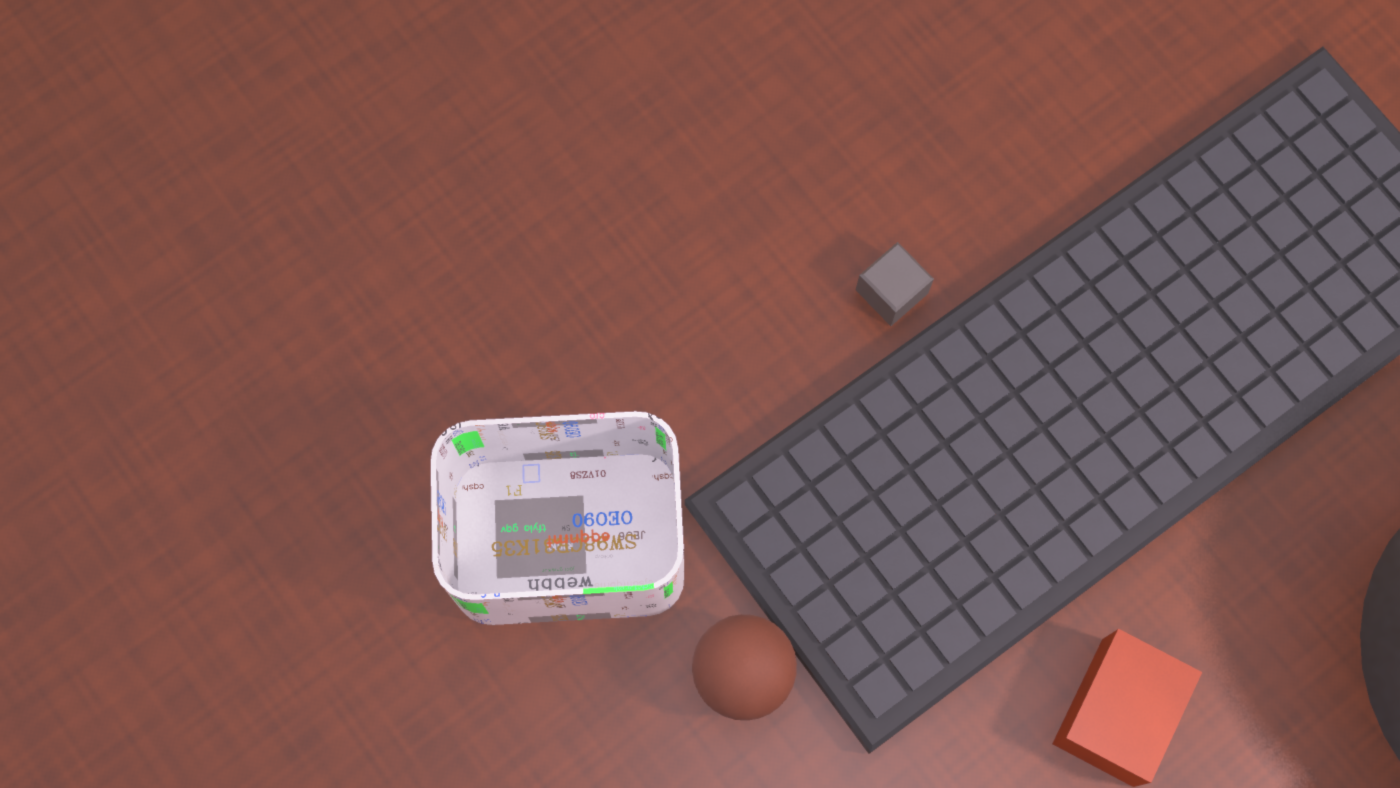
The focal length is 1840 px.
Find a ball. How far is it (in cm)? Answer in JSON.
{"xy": [744, 667], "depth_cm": 72.7}
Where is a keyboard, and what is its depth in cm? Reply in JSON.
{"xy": [1075, 403], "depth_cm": 78.6}
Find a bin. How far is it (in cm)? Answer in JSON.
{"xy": [558, 517], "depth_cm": 78.3}
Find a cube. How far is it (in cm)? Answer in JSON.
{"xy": [894, 284], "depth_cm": 79.1}
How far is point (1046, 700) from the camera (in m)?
0.77
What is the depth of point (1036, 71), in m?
0.84
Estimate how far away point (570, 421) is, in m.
0.73
